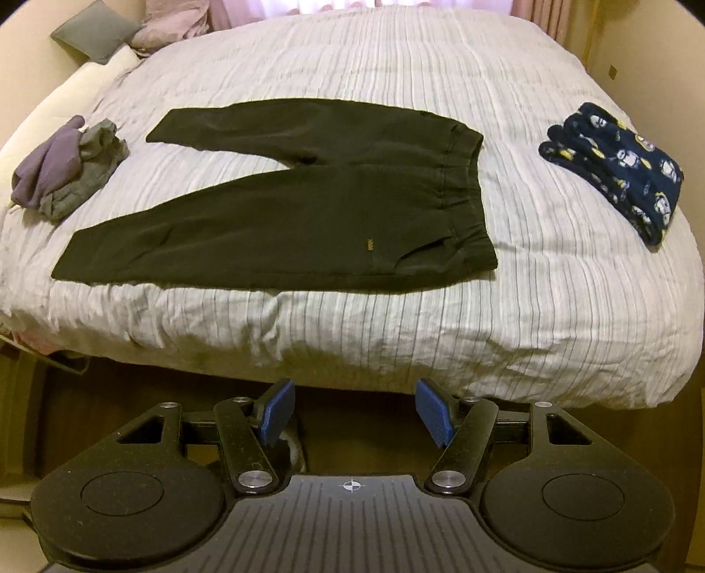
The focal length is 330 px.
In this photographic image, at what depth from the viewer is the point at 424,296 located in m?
0.407

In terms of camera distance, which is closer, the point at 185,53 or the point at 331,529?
the point at 331,529

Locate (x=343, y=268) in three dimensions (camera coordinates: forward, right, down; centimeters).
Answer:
(42.4, -1.3, -4.9)

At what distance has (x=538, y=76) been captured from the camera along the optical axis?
663mm

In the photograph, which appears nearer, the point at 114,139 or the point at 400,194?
the point at 400,194

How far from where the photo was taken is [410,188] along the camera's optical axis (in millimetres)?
473

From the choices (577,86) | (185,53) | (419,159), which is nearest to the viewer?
(419,159)

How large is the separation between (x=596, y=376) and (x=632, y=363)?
0.235ft

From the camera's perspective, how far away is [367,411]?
2.824 feet

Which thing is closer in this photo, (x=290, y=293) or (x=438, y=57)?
(x=290, y=293)

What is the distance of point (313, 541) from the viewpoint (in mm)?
42

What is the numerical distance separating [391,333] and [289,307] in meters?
0.137

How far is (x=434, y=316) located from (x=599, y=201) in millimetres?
393

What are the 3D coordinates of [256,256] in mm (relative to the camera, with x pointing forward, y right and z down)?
(451, -139, -71)

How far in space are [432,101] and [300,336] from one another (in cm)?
59.7

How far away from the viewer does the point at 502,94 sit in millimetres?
628

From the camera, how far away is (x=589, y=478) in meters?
0.048

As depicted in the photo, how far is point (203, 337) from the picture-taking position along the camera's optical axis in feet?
1.504

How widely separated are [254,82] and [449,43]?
63.2 centimetres

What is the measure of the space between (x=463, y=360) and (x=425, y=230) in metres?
0.182

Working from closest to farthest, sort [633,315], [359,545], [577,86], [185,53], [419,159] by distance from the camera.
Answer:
[359,545], [633,315], [419,159], [577,86], [185,53]

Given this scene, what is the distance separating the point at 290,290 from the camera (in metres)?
0.427

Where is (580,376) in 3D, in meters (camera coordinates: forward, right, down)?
(0.382, 0.325, 0.100)
